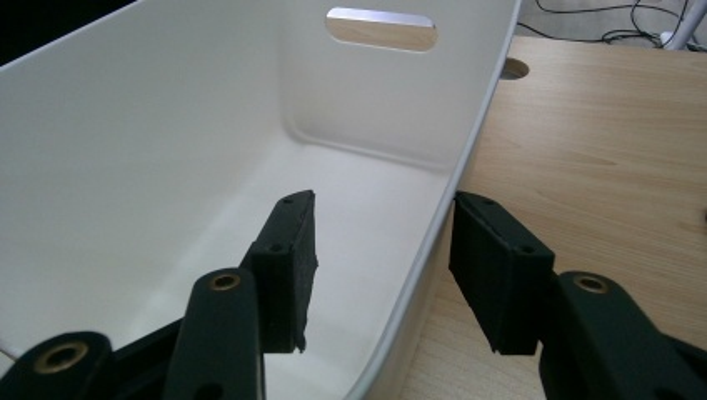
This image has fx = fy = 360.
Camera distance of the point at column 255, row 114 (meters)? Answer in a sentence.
The range from the camera to the point at column 255, row 114 is 0.293 m.
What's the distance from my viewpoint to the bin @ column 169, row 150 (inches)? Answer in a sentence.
In camera coordinates, the bin @ column 169, row 150 has a depth of 9.2 in.
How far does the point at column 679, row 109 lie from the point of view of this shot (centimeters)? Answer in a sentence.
The camera is separated from the point at column 679, row 109 by 33.2 cm.
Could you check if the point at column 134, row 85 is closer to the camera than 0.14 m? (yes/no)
no
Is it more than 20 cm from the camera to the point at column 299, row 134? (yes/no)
yes
